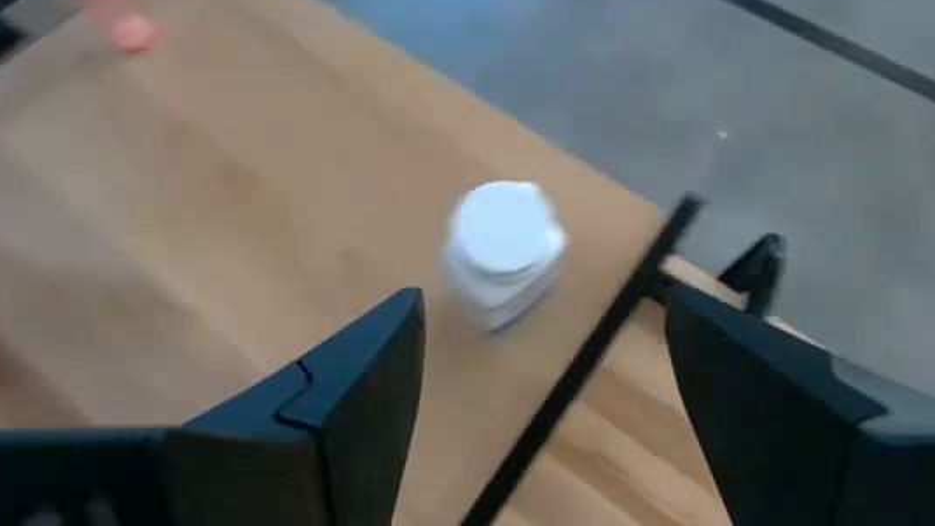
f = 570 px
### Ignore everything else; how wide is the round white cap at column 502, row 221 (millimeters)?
39

